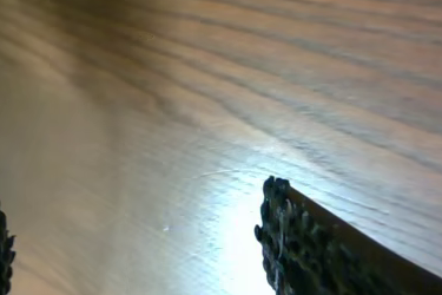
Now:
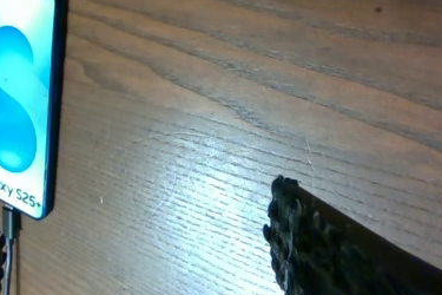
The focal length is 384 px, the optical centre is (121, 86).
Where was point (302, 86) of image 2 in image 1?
[380, 134]
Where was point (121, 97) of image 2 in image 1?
[191, 131]
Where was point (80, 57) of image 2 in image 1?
[152, 90]
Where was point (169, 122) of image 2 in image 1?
[238, 158]
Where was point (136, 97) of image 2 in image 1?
[205, 132]
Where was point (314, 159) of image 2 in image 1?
[391, 210]
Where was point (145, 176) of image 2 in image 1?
[212, 209]
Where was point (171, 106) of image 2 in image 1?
[241, 144]
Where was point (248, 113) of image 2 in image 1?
[321, 157]
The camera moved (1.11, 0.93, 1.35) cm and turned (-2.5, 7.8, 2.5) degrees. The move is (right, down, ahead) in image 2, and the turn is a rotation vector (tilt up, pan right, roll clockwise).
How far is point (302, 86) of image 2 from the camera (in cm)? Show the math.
In image 1: (380, 134)
Lens distortion: small
With the camera's turn undone = (380, 134) rotated by (2.5, -7.8, -2.5) degrees = (310, 105)
Disparity in y = 105 - 86 = 19 px
Pixels from centre = 105 - 86 = 19 px
Depth = (focal length * move down - pixels from centre * move ahead) / disparity = (384 * 0.93 - 19 * 1.35) / 19 = (357.12 - 25.65) / 19 = 331.47 / 19 = 17.4 cm
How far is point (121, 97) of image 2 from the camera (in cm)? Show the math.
In image 1: (191, 131)
Lens distortion: small
With the camera's turn undone = (191, 131) rotated by (2.5, -7.8, -2.5) degrees = (139, 112)
Disparity in x = 139 - 121 = 18 px
Pixels from centre = 139 - 121 = 18 px
Depth = (focal length * move right - pixels from centre * move ahead) / disparity = (384 * 1.11 - 18 * 1.35) / 18 = (426.24 - 24.3) / 18 = 401.94 / 18 = 22.3 cm
